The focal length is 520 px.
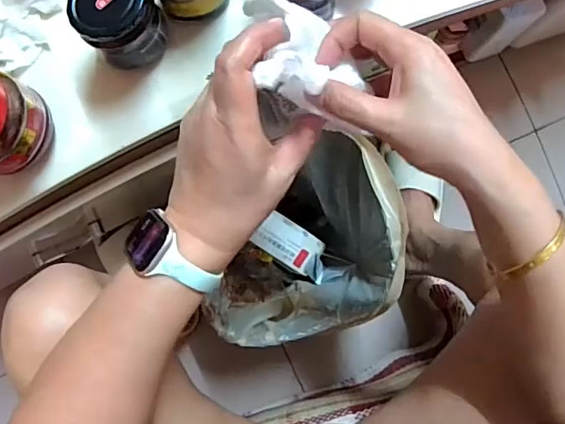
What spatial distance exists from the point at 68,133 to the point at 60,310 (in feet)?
0.562

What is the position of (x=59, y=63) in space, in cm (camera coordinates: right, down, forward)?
(-21.3, -15.0, 45.4)

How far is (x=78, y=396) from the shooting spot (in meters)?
0.308

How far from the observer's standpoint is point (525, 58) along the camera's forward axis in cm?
87.8

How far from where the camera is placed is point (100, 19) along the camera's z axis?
0.360 metres

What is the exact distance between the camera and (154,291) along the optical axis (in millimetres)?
326

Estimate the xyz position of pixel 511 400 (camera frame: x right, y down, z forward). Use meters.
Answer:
(0.188, 0.146, 0.366)

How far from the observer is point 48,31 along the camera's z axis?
0.451m

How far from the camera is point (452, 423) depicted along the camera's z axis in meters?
0.428

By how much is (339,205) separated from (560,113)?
20.90 inches

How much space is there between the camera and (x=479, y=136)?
0.931 ft

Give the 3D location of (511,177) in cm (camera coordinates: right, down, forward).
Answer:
(13.6, -2.3, 28.6)

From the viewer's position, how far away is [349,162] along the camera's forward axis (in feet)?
2.058

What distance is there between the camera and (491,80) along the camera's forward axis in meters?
0.873
